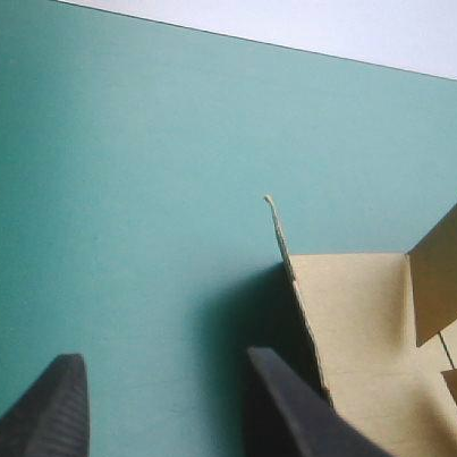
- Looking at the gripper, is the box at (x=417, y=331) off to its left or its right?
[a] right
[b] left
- a
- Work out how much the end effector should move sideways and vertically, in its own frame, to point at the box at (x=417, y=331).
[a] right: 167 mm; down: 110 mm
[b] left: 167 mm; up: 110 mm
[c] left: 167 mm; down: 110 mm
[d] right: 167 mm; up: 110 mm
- a
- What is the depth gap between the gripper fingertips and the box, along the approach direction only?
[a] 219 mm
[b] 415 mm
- a
